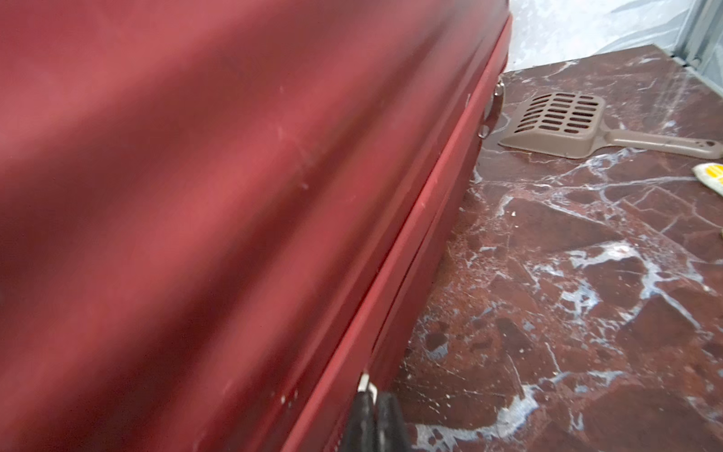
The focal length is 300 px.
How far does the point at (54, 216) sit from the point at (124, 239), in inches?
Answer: Around 0.3 inches
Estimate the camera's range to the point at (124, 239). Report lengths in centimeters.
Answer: Around 4.9 centimeters
